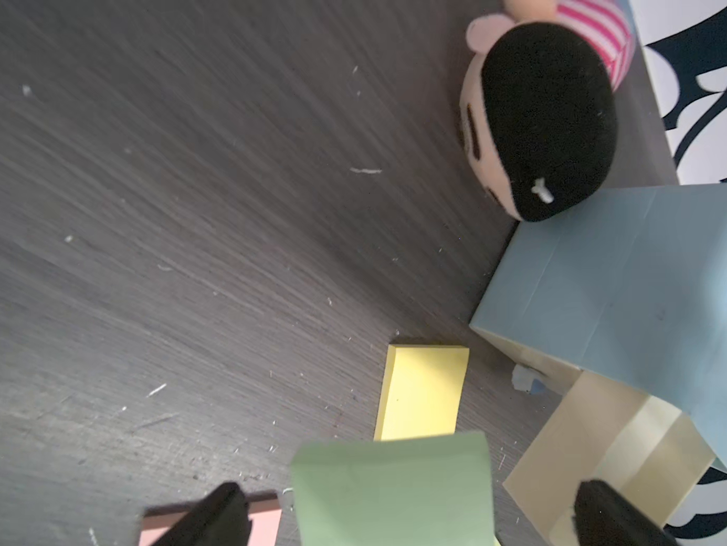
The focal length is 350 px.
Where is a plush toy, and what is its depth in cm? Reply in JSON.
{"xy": [548, 67], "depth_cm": 18.8}
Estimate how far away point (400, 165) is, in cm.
25.1
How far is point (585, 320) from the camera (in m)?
0.232
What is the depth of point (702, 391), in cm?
18.9
